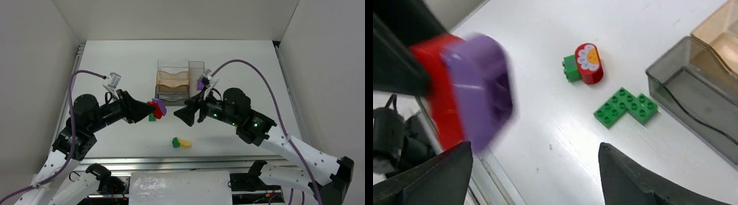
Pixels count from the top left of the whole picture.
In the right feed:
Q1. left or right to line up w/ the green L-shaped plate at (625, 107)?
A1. right

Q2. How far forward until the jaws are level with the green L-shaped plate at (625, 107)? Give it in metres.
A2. 0.201 m

